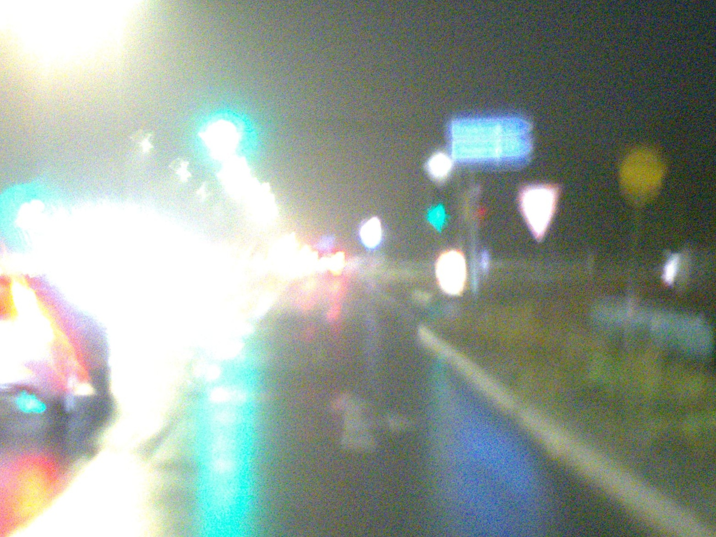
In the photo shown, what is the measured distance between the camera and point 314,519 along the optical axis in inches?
350

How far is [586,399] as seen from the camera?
13.6m

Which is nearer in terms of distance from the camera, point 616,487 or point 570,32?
point 616,487

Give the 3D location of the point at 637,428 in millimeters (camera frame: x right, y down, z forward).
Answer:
(2036, 1154, 11450)

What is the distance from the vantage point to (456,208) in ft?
160

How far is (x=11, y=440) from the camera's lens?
12.1 metres

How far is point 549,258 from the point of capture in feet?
161

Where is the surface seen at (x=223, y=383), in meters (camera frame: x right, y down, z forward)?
(-1.57, 1.33, 18.27)

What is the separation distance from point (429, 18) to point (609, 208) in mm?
8053

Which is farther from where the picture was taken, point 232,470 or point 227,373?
point 227,373

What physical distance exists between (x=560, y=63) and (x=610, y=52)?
61.5 inches

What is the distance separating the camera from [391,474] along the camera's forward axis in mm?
10892

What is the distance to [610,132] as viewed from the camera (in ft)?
159

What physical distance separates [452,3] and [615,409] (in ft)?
121

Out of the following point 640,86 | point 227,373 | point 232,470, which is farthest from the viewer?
point 640,86

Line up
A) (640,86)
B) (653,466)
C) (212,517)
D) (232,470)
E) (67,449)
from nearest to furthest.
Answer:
(212,517) < (653,466) < (232,470) < (67,449) < (640,86)

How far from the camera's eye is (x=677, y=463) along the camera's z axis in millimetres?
9612

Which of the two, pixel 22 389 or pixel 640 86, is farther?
pixel 640 86

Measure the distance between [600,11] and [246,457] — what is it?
125ft

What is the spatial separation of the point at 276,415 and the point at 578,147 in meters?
34.6

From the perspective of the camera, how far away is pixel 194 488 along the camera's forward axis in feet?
33.6

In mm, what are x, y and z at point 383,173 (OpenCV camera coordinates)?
(784, -2916, 48801)

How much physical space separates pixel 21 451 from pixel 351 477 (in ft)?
9.39
